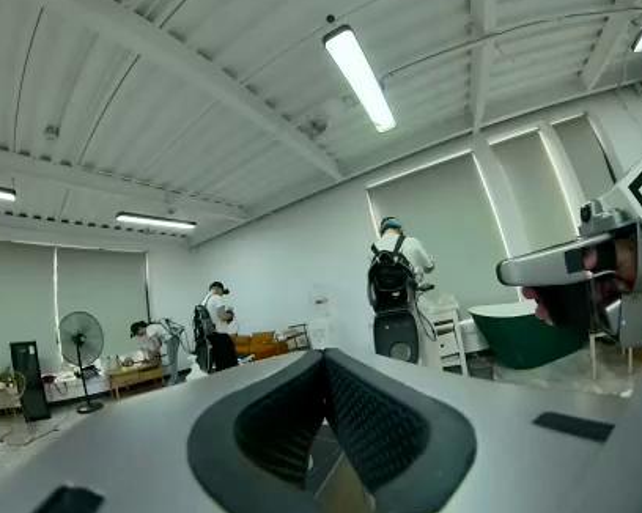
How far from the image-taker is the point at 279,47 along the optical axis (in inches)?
50.24

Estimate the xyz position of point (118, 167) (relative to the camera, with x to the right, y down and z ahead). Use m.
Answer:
(-2.270, -0.958, 2.050)

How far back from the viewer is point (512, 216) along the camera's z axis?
8.078ft

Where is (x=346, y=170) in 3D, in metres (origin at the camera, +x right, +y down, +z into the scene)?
(0.368, -1.202, 3.176)

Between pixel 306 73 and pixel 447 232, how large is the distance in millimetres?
2494

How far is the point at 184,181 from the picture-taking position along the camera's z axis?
2.741 m

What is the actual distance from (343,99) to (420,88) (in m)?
0.986

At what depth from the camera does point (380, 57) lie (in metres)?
1.492

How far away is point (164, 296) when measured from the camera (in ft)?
13.871

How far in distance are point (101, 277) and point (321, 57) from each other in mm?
4646

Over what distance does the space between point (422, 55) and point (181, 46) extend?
1834mm

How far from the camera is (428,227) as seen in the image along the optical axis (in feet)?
9.838

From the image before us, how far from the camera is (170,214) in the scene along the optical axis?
357.9cm

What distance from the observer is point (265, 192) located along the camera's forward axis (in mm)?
3641

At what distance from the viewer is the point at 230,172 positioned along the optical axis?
276.1cm

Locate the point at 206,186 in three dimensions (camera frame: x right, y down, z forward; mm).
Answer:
(-1581, -955, 2991)

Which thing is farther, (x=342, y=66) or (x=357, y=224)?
(x=357, y=224)

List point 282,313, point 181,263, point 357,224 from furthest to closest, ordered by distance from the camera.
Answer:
1. point 181,263
2. point 282,313
3. point 357,224

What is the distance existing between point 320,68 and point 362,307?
2.838 m

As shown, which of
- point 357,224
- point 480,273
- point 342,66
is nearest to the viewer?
point 342,66

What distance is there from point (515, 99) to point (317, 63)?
2.576m

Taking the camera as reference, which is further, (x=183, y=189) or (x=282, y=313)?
(x=282, y=313)

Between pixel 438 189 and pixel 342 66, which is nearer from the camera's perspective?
pixel 342 66
